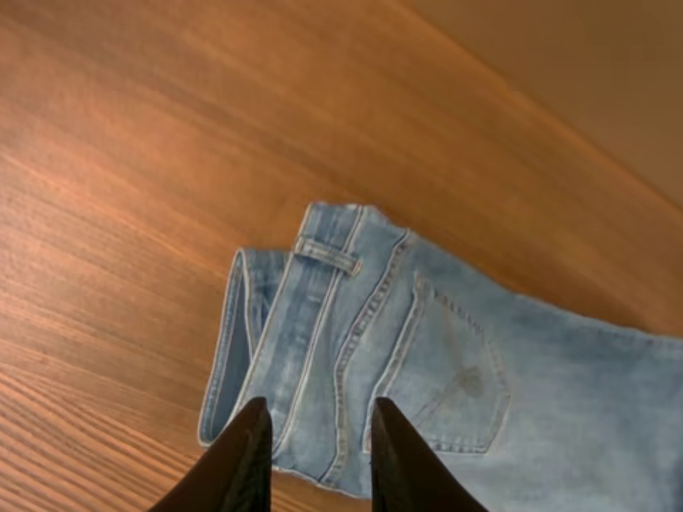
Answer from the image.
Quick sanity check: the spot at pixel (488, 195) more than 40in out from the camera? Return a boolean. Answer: False
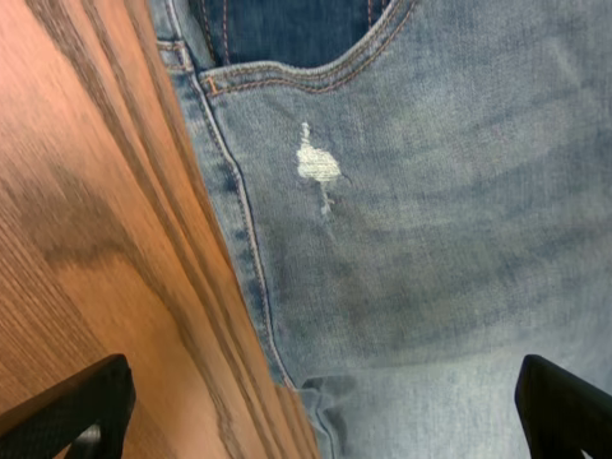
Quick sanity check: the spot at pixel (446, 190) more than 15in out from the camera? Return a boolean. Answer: False
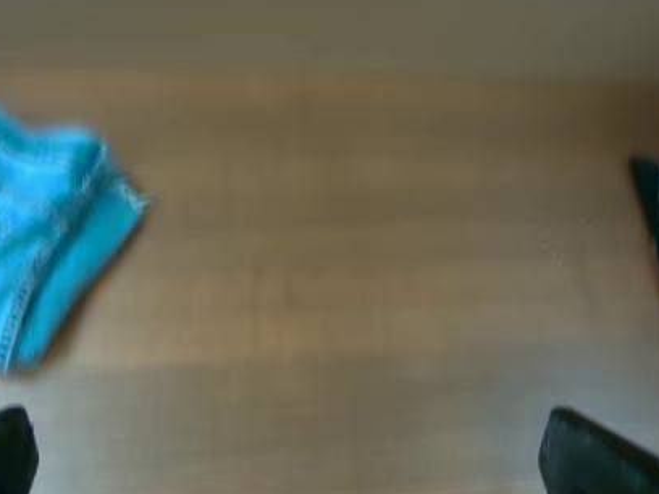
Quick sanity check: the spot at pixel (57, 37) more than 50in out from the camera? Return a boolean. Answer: False
